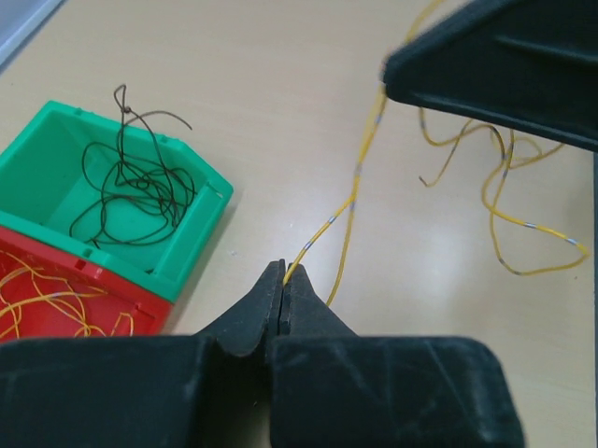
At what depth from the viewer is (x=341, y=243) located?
0.355 meters

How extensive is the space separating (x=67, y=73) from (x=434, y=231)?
477 millimetres

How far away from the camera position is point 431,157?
1.296ft

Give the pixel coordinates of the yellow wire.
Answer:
(329, 223)

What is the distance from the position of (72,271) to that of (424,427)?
301 millimetres

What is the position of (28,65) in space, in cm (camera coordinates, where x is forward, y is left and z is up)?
(45.9, 34.7, 20.8)

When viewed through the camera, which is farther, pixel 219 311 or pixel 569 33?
pixel 219 311

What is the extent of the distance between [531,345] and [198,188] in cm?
32.9

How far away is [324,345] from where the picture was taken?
0.112 ft

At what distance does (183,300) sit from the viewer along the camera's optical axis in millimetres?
334

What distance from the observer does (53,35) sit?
18.97 inches

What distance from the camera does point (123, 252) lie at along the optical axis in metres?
0.350

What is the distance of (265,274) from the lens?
12.7 centimetres

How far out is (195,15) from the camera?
495 millimetres

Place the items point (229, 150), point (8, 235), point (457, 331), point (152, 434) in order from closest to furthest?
point (152, 434) < point (8, 235) < point (457, 331) < point (229, 150)

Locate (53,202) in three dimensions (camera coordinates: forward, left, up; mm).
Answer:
(361, 248, 27)

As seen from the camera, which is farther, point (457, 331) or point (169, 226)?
point (169, 226)

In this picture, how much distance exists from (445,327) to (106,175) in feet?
1.203
